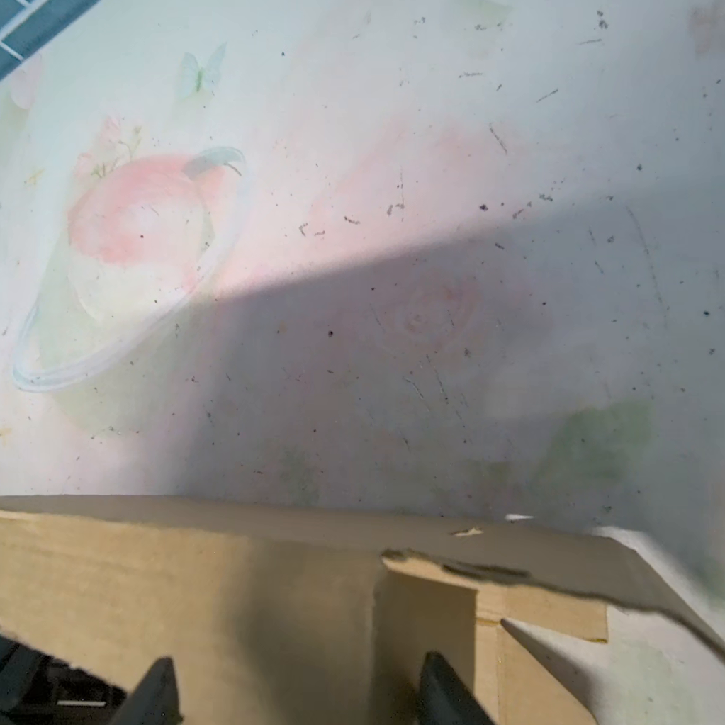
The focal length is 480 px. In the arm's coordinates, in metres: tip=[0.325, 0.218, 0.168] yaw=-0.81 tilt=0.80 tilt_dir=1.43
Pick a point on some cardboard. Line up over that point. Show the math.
Cardboard: at (296, 607)
Going straight down, the gripper lands at: (290, 679)
Offset right in the picture: about 0.001 m
Offset up in the picture: about 0.013 m
Picture right, in the arm's axes = (cos(yaw), sin(yaw)) = (cos(-0.81), sin(-0.81)) = (0.689, -0.724)
Picture up, in the arm's axes = (-sin(yaw), cos(yaw)) = (0.724, 0.689)
Move = offset right * picture right + offset up * picture up = 0.001 * (0.689, -0.724) + 0.013 * (0.724, 0.689) = (0.010, 0.008) m
Target = tip + move = (0.325, 0.218) + (0.010, 0.008) = (0.335, 0.226) m
Distance to move = sqrt(0.010^2 + 0.008^2) = 0.013 m
Already lined up (within 0.02 m)? 0.013 < 0.02, so yes
